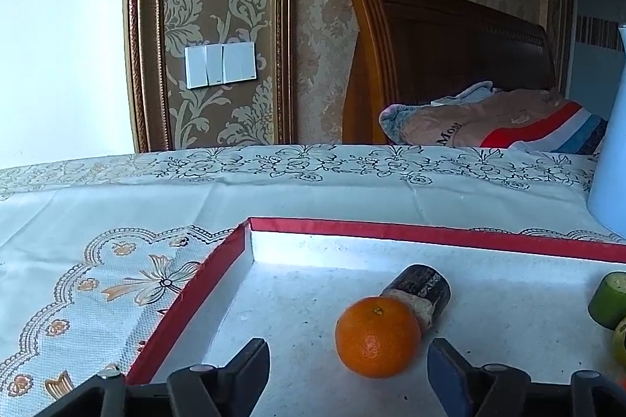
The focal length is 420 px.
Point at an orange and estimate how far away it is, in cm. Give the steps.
Pixel: (377, 332)
Edges: (335, 337), (420, 337)
Span in pixels = 420 − 335 = 85 px
Actual span ≈ 4.2 cm
Distance from the camera = focal length × actual span / span in pixels = 420 × 4.2 / 85 = 20.8 cm
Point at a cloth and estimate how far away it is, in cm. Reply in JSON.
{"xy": [38, 276], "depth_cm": 27.3}
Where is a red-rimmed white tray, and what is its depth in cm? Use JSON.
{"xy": [280, 281], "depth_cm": 28.1}
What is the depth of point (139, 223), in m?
0.356
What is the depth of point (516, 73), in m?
1.893
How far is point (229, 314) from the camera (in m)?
0.248
